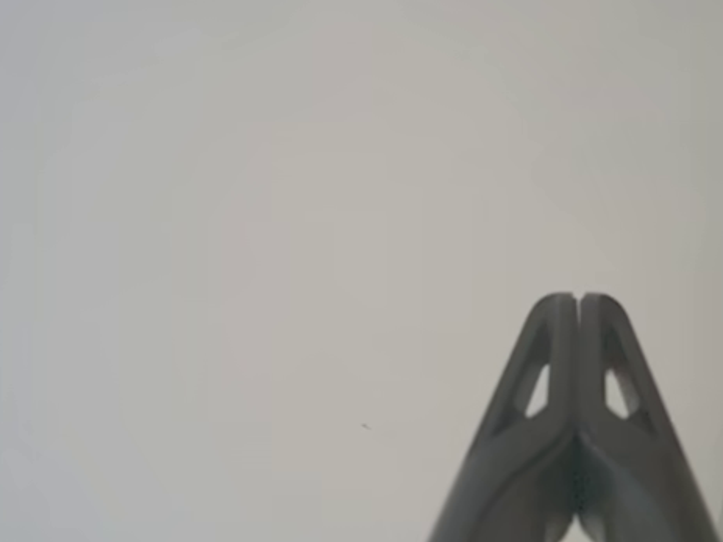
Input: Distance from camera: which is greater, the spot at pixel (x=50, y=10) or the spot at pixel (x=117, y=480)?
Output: The spot at pixel (x=117, y=480), it's more distant.
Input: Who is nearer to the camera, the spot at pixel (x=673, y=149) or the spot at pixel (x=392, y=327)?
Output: The spot at pixel (x=673, y=149), I think.
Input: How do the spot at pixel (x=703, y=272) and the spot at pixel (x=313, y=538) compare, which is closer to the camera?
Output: Closer: the spot at pixel (x=703, y=272)
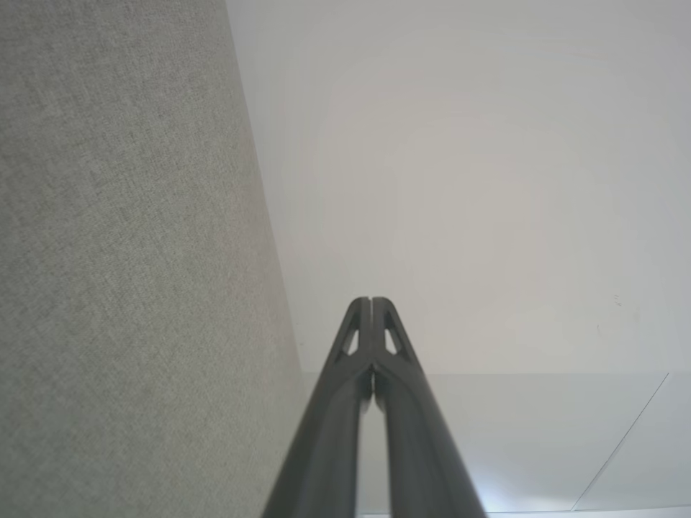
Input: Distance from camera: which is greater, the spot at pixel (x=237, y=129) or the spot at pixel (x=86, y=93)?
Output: The spot at pixel (x=237, y=129), it's more distant.
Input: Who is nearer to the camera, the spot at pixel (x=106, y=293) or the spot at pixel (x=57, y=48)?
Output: The spot at pixel (x=57, y=48), I think.
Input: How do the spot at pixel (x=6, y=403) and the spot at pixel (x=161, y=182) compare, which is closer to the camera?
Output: Closer: the spot at pixel (x=6, y=403)
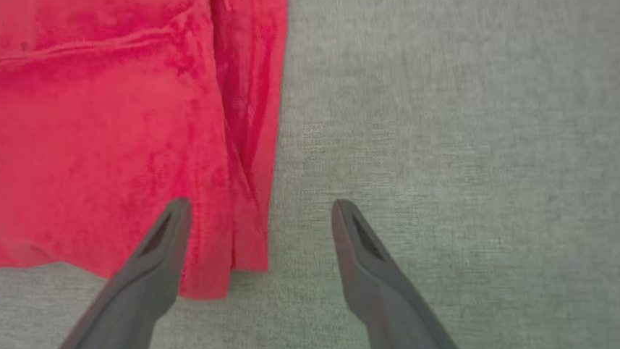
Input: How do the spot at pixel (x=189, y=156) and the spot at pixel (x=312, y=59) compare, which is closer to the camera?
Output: Closer: the spot at pixel (x=189, y=156)
